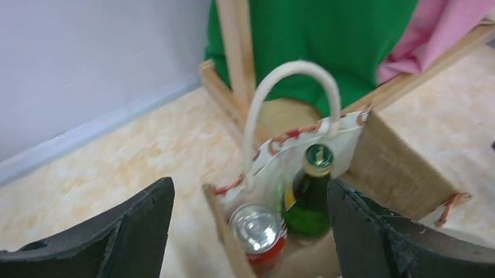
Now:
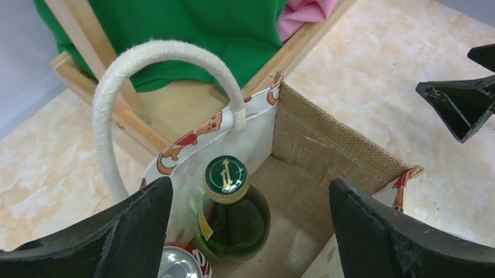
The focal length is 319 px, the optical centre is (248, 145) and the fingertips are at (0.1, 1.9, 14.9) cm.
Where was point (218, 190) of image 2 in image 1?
[312, 164]
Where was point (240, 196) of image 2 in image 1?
[325, 173]
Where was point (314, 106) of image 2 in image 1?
[393, 131]
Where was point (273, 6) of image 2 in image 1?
[377, 54]
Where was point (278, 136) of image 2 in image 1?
[357, 154]
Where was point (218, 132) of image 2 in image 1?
[315, 134]
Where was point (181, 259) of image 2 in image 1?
[268, 213]
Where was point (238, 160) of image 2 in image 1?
[330, 149]
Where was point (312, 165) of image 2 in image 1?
[381, 186]
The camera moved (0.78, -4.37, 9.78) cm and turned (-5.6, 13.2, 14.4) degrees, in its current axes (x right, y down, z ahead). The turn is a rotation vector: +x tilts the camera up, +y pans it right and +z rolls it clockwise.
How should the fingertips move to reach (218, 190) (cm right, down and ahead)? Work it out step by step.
Match in image 1: (312, 164)
Lens distortion: small
Without the rotation = (312, 164) rotated by (5.6, -13.2, -14.4) degrees = (237, 126)
Disparity in y = 126 - 190 = -64 px
Pixels from centre = 126 - 145 = -19 px
Depth = (focal length · move down - pixels from centre · move ahead) / disparity = (319 · (-4.37) - (-19) · 9.78) / (-64) = (-1394.03 - (-185.82)) / (-64) = -1208.21 / (-64) = 18.9 cm
Right of the camera = (x - centre x) · depth / focal length = (218 - 248) · 18.9 / 319 = -1.8 cm
Down from the camera = (y - centre y) · depth / focal length = (190 - 145) · 18.9 / 319 = 2.7 cm
Offset = (right, down, depth) - fingertips = (-1.8, 2.7, 18.9) - (0.1, 1.9, 14.9) = (-1.9, 0.8, 4.0) cm
If I closed now, would that point be between the fingertips? no
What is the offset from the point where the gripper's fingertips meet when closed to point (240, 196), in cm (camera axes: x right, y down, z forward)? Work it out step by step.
Match in image 1: (325, 173)
Lens distortion: small
Without the rotation = (325, 173) rotated by (5.6, -13.2, -14.4) degrees = (251, 131)
Disparity in y = 131 - 196 = -65 px
Pixels from centre = 131 - 145 = -14 px
Depth = (focal length · move down - pixels from centre · move ahead) / disparity = (319 · (-4.37) - (-14) · 9.78) / (-65) = (-1394.03 - (-136.92)) / (-65) = -1257.11 / (-65) = 19.3 cm
Right of the camera = (x - centre x) · depth / focal length = (240 - 248) · 19.3 / 319 = -0.5 cm
Down from the camera = (y - centre y) · depth / focal length = (196 - 145) · 19.3 / 319 = 3.1 cm
Offset = (right, down, depth) - fingertips = (-0.5, 3.1, 19.3) - (0.1, 1.9, 14.9) = (-0.6, 1.2, 4.4) cm
If I closed now, would that point be between the fingertips? no
